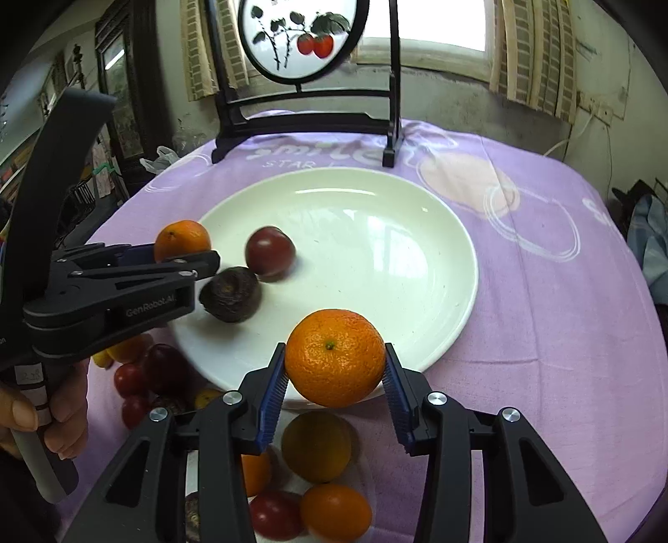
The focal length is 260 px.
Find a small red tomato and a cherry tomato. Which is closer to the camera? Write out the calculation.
Small red tomato: pixel (135, 408), depth ~ 12.5 cm
Cherry tomato: pixel (270, 249), depth ~ 18.9 cm
Depths: 12.5 < 18.9
Closer to the camera: small red tomato
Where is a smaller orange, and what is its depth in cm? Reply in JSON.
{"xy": [184, 236], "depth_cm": 15.3}
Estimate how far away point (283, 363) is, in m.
0.101
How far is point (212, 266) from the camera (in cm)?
16.6
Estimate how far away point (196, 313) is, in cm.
18.3
